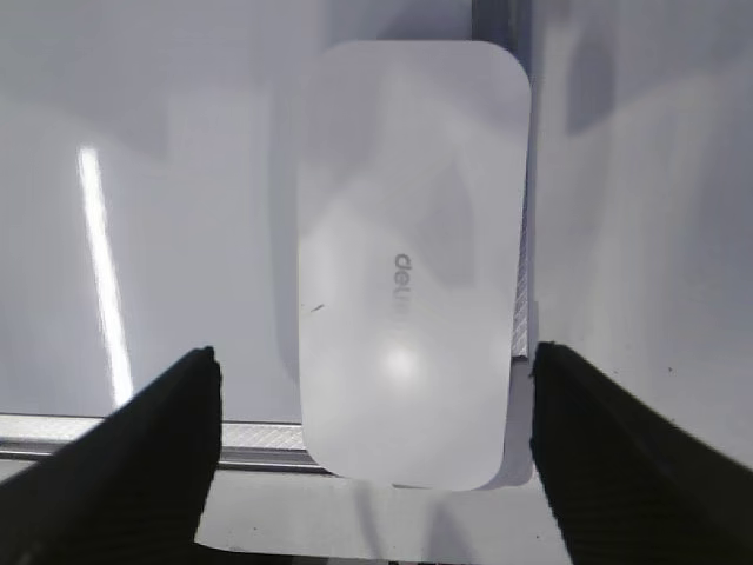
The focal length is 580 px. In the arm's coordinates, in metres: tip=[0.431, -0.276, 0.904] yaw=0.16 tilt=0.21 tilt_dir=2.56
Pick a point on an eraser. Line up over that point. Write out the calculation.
Eraser: pixel (406, 260)
Going straight down, the gripper lands at: (393, 311)
Gap right in the picture ≈ 0.003 m
Gap up in the picture ≈ 0.015 m
Picture right, in the arm's axes = (cos(yaw), sin(yaw)) = (cos(0.16), sin(0.16)) = (0.987, 0.159)
Picture up, in the arm's axes = (-sin(yaw), cos(yaw)) = (-0.159, 0.987)
Move = gap right * picture right + gap up * picture up = 0.003 * (0.987, 0.159) + 0.015 * (-0.159, 0.987) = (0.001, 0.015) m
Target = tip + move = (0.431, -0.276) + (0.001, 0.015) = (0.432, -0.261) m
Distance to move = sqrt(0.001^2 + 0.015^2) = 0.015 m
Lined up before moving (within 0.02 m)? 0.015 < 0.02, so yes
